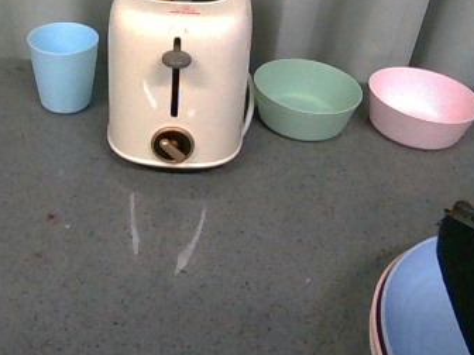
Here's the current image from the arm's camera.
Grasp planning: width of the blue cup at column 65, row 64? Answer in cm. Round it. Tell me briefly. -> That'd be about 7 cm.
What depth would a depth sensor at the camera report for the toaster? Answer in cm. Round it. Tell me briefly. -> Approximately 50 cm.
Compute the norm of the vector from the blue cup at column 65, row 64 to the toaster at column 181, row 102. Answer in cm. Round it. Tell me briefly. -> That's roughly 17 cm.
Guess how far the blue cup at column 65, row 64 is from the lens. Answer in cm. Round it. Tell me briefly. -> The blue cup at column 65, row 64 sits about 61 cm away.
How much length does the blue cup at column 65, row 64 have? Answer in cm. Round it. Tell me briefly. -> It measures roughly 11 cm.
